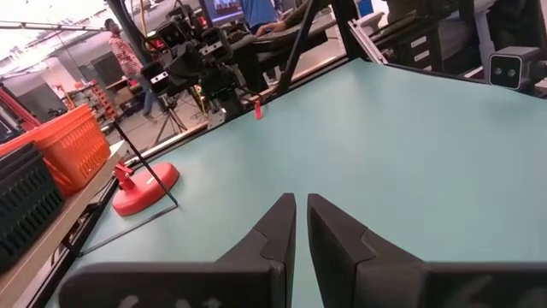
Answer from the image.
Find the depth of pixel <60, 180>. (in millimeters) No need to be exact. Format: JSON
Answer: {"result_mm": 295}
Please determine how far apart pixel <256, 83> and pixel <355, 98> are. (in millimeters) No need to be exact. Format: JSON
Answer: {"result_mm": 744}
Depth reading at pixel <248, 95> (millimeters)? No need to be exact. Format: JSON
Answer: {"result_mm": 788}
